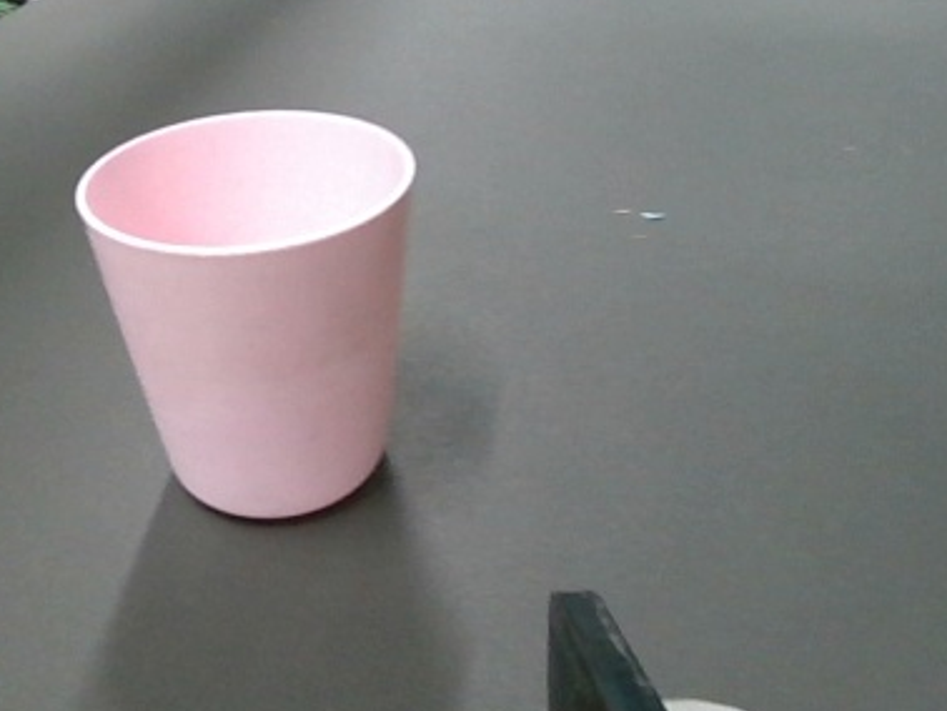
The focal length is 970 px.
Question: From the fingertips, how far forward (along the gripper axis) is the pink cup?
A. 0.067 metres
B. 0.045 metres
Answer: B

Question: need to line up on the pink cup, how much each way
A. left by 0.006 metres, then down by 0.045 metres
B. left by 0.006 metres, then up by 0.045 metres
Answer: B

